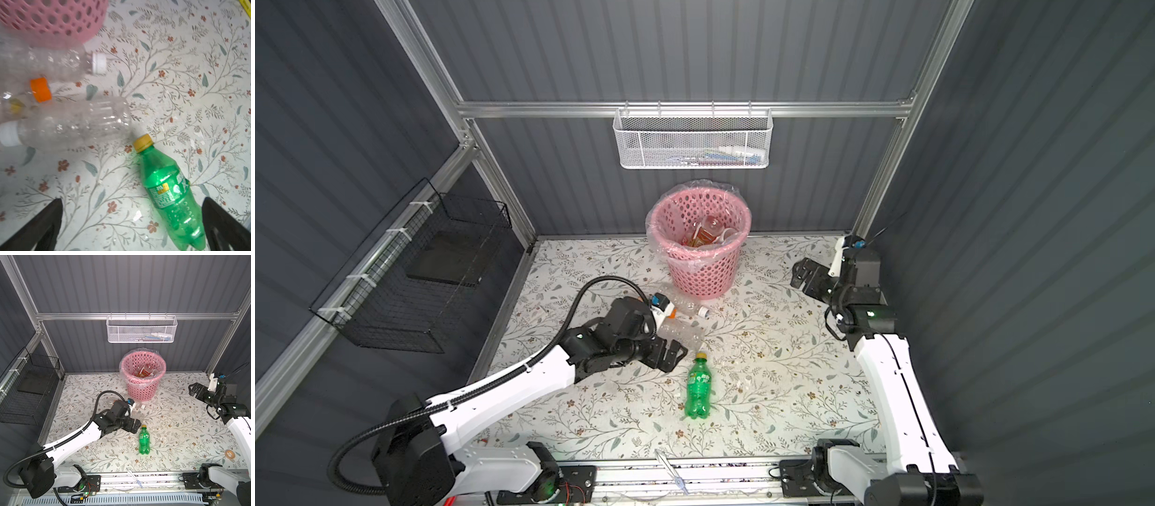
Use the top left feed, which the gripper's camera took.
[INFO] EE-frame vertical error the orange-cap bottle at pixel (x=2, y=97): Up by 1.5 inches.
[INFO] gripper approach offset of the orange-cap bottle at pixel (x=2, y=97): 4.3 inches.
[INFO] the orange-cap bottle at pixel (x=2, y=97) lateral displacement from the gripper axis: Left by 6.2 inches.
